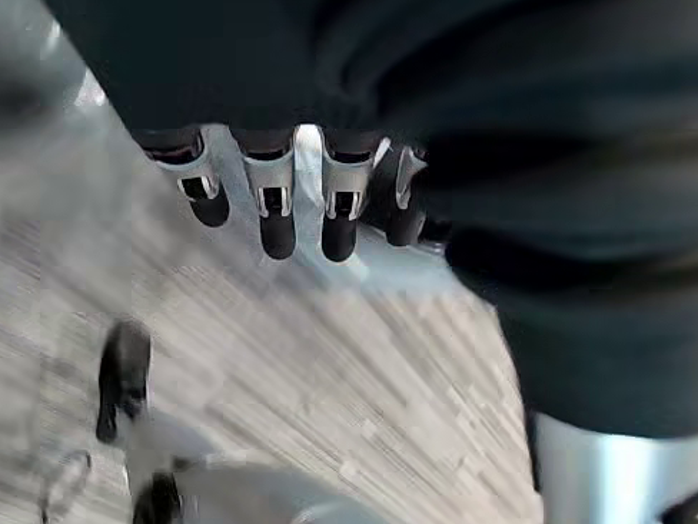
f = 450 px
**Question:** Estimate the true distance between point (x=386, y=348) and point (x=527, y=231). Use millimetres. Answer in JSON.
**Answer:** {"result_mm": 931}

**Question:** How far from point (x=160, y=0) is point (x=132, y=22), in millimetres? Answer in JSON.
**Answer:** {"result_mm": 7}

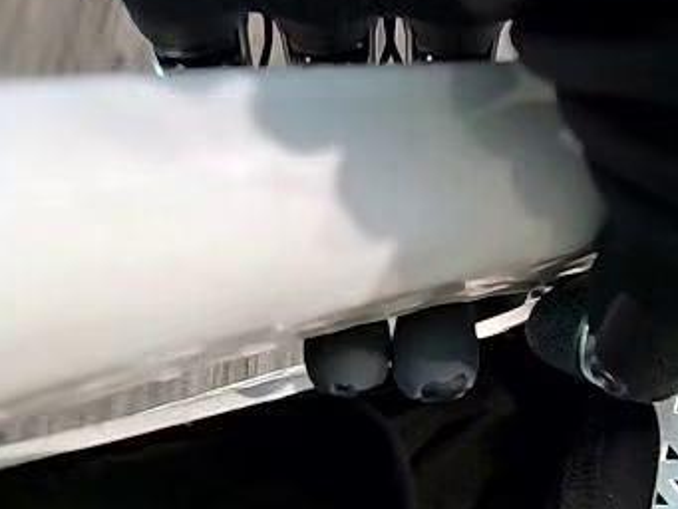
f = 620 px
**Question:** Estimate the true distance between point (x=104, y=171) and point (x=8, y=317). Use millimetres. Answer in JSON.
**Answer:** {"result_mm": 17}

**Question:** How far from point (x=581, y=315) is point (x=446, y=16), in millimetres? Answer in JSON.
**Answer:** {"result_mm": 56}

